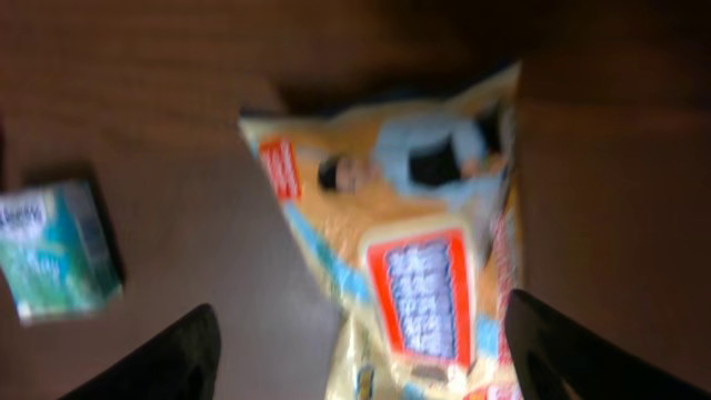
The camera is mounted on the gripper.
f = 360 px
Q1. Right or left: which way to slide the gripper toward the snack bag at (56,257)?
A1. left

